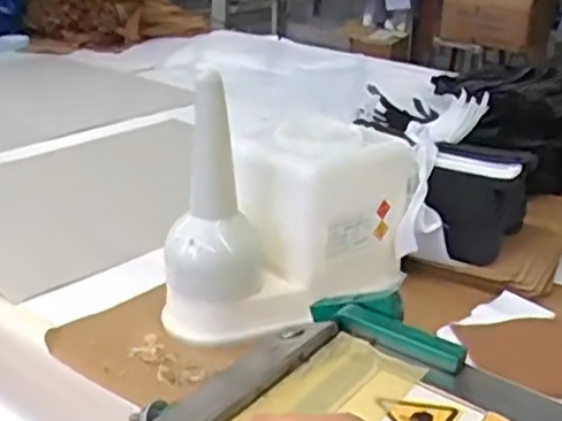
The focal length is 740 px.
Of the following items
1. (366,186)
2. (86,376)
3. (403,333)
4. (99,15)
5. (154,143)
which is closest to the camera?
(403,333)

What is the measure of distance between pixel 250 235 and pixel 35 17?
147.2 cm

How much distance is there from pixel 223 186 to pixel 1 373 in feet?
0.996

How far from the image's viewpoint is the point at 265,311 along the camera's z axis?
25.97 inches

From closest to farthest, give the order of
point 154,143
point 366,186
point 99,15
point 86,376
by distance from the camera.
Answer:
point 86,376
point 366,186
point 154,143
point 99,15

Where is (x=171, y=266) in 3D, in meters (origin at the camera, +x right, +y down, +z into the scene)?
(-0.099, 0.050, 0.666)

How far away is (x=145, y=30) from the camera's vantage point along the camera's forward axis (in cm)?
215.4

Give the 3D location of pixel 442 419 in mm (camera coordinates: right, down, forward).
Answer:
(85, 109, 388)

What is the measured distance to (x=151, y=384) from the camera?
1.971 feet

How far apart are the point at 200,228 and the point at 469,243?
12.25 inches

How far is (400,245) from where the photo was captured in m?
0.763

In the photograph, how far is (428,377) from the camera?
42.6cm

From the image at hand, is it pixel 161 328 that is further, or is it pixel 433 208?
pixel 433 208

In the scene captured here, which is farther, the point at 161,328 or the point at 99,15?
the point at 99,15

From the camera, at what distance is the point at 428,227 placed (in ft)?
2.468

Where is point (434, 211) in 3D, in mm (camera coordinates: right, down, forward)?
(154, 1, 744)

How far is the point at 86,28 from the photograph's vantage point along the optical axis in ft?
6.112

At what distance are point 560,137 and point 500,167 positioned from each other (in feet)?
0.813

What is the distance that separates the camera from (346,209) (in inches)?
28.00

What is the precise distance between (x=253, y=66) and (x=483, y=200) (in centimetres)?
120.9

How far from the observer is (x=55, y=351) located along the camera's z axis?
634 mm

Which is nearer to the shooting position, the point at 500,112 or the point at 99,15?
the point at 500,112

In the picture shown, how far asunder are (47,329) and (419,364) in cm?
37.2
